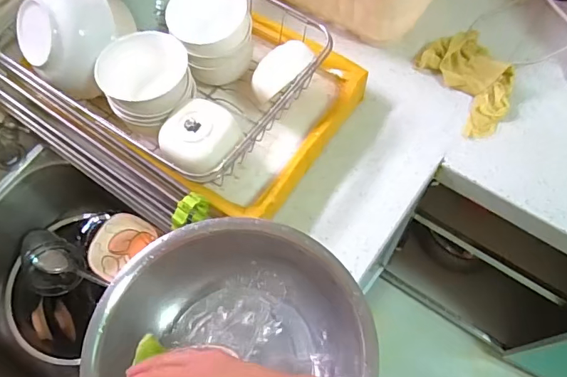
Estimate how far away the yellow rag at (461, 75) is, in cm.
66.8
